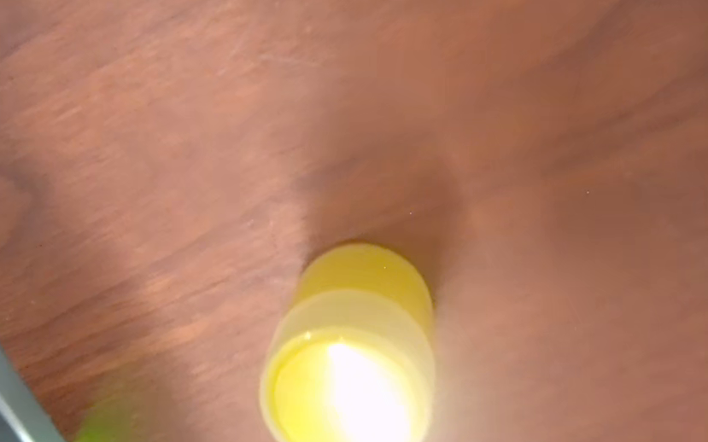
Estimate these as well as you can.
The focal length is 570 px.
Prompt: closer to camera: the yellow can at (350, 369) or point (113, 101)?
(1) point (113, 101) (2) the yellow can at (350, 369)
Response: 2

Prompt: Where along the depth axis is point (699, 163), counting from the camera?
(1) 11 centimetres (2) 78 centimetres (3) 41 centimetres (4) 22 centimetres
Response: 1

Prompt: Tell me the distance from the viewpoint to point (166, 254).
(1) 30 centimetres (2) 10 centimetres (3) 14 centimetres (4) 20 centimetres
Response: 3

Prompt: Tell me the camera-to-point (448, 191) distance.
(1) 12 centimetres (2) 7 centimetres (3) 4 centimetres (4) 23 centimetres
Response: 1

